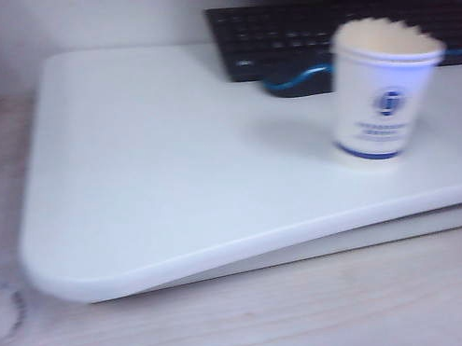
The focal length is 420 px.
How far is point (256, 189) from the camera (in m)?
0.308
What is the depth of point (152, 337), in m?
0.269
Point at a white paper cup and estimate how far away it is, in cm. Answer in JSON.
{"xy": [385, 60], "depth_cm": 27.1}
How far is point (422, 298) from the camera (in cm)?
30.1
